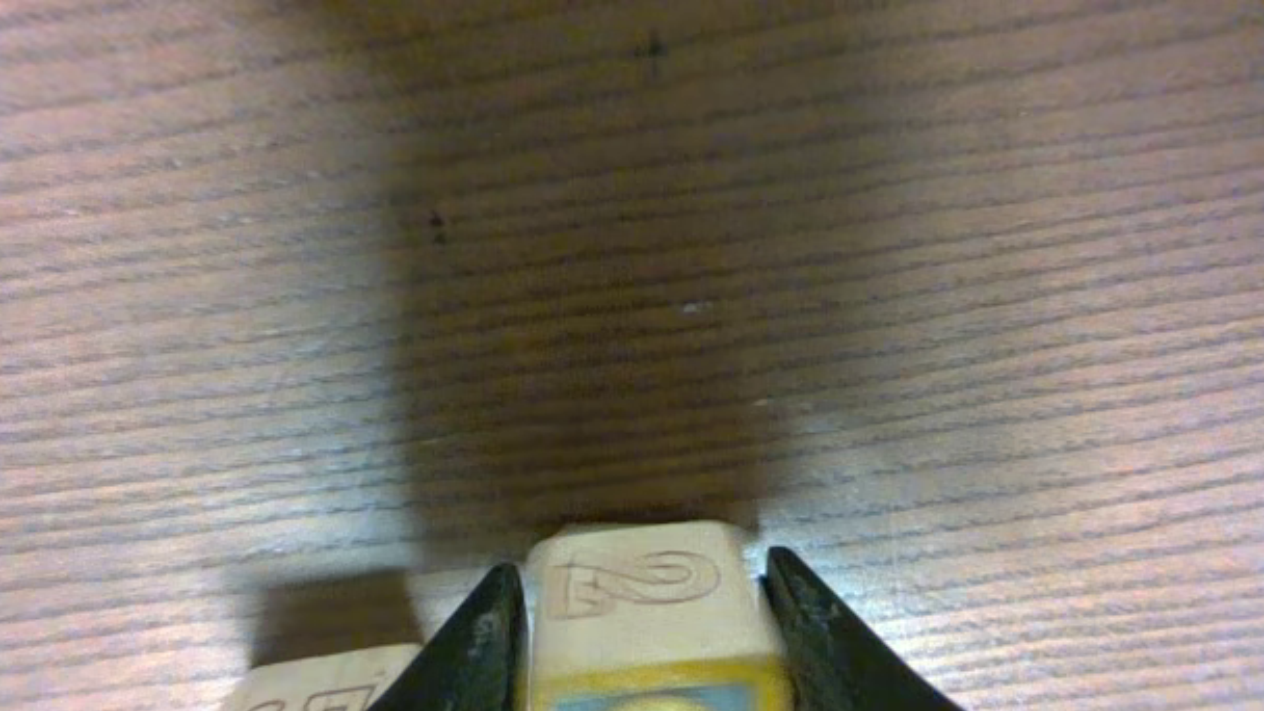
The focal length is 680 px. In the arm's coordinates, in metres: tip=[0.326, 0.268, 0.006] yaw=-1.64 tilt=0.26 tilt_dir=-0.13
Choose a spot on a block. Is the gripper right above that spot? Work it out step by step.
Block: pixel (655, 664)
Where the gripper would land: (626, 619)
Gap right in the picture ≈ 0.004 m
Gap up in the picture ≈ 0.005 m (as if seen from straight overhead; perspective puts the point's pixel below the landing spot)
Picture right, in the arm's axes = (cos(yaw), sin(yaw)) = (cos(-1.64), sin(-1.64)) = (-0.069, -0.998)
Picture up, in the arm's axes = (-sin(yaw), cos(yaw)) = (0.998, -0.069)
Move = gap right × picture right + gap up × picture up = 0.004 × (-0.069, -0.998) + 0.005 × (0.998, -0.069) = (0.005, -0.004) m
New position = tip + move = (0.326, 0.268) + (0.005, -0.004) = (0.331, 0.264) m
Distance to move = √(0.005² + (-0.004)²) = 0.006 m
Lined up (within 0.02 m)? 0.006 < 0.02, so yes
